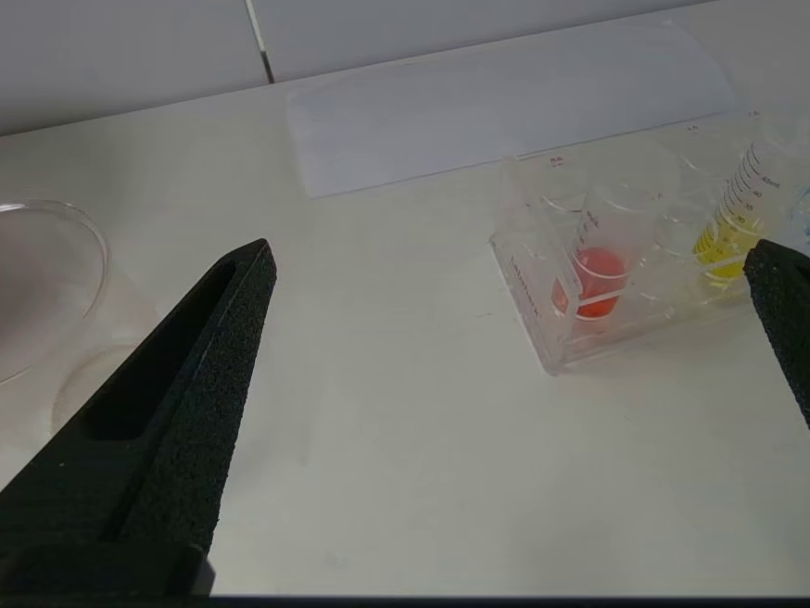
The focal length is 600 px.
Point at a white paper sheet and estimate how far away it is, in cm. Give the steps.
Pixel: (436, 113)
Endpoints: (294, 142), (707, 55)
Span in pixels = sqrt((707 - 294)^2 + (142 - 55)^2) = 422 px
Physical span ≈ 30.0 cm
Depth = focal length * physical span / span in pixels = 600 * 30.0 / 422 = 42.7 cm
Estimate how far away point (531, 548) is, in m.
0.259
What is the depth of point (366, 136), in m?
0.383
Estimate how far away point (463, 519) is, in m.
0.265
